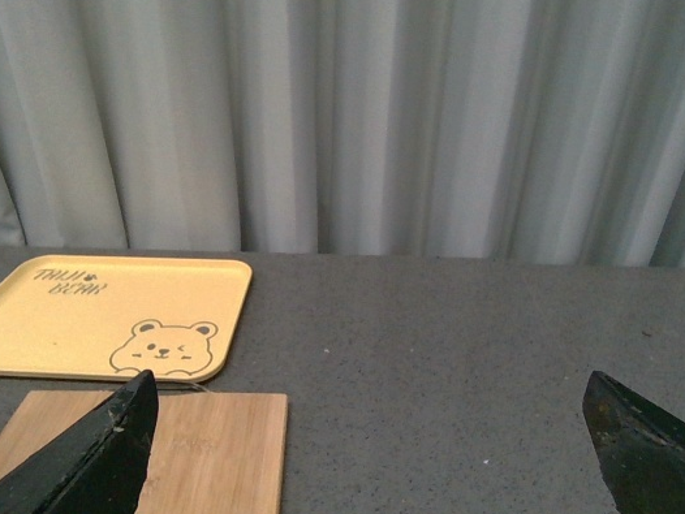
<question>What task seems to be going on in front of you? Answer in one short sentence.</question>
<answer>No clear task is under way, as your gripper is open and holding nothing.</answer>
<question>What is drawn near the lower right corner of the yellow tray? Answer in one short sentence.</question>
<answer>It is a line drawing of a winking bear.</answer>
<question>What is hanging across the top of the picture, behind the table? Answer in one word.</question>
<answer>Curtain</answer>
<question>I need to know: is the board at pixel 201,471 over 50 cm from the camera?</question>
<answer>no</answer>
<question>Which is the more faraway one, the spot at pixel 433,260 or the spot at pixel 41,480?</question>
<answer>the spot at pixel 433,260</answer>
